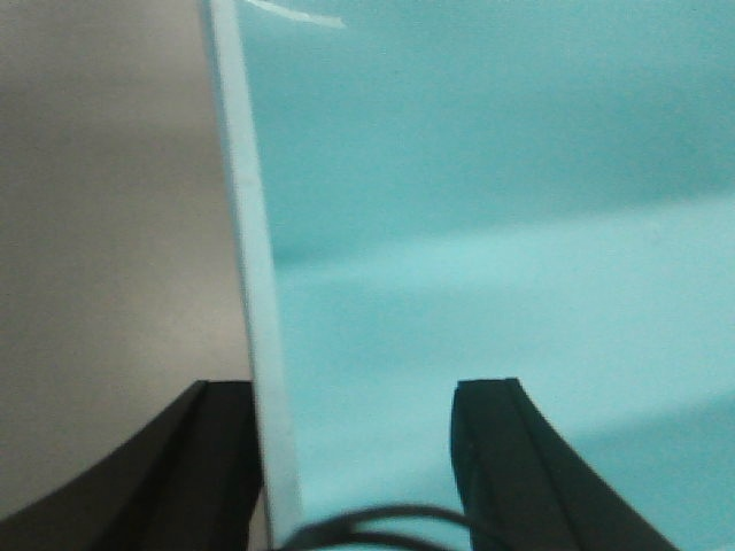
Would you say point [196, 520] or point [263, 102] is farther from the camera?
point [263, 102]
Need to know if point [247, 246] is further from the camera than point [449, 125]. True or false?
false
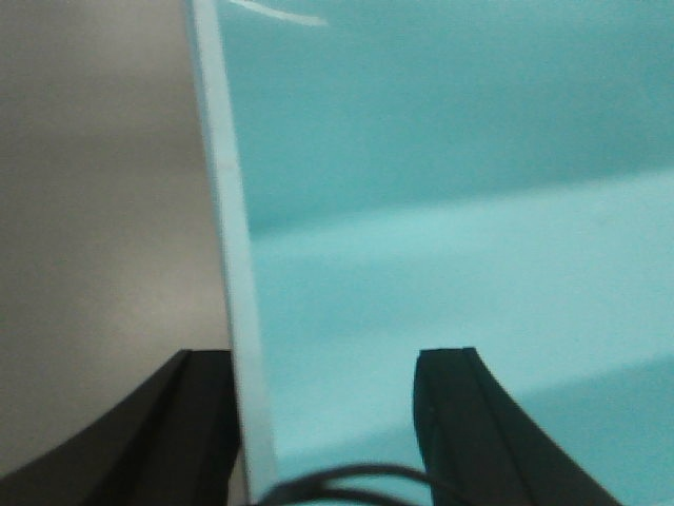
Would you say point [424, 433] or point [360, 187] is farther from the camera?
point [360, 187]
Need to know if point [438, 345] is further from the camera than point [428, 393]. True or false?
true
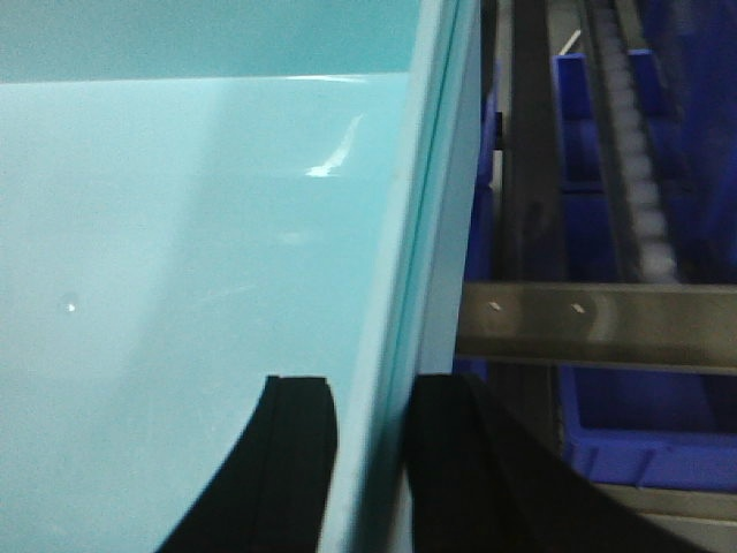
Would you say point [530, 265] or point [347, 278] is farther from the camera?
point [530, 265]
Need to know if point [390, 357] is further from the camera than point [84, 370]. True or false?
false
